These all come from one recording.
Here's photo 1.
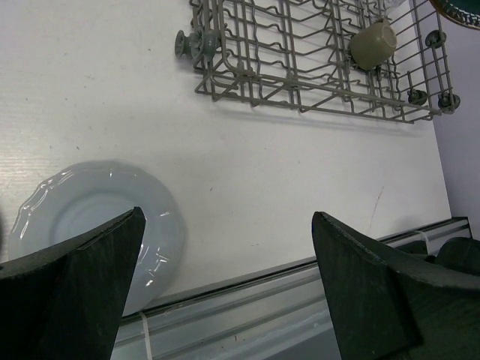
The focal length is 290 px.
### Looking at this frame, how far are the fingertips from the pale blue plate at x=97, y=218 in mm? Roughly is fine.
196

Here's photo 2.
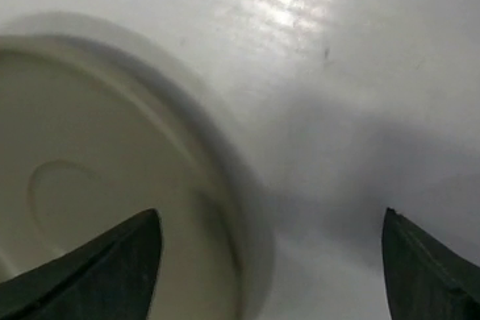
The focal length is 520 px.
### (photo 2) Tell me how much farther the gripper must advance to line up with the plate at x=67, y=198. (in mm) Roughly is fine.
30

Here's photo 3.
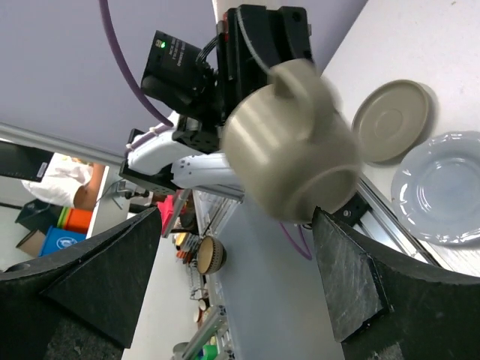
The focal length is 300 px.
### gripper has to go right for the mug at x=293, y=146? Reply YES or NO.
YES

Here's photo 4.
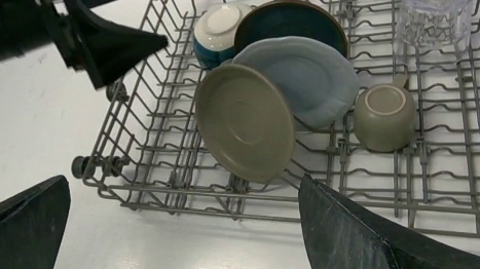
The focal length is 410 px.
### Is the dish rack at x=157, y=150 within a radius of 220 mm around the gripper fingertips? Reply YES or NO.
NO

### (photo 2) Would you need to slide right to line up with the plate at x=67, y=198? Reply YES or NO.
NO

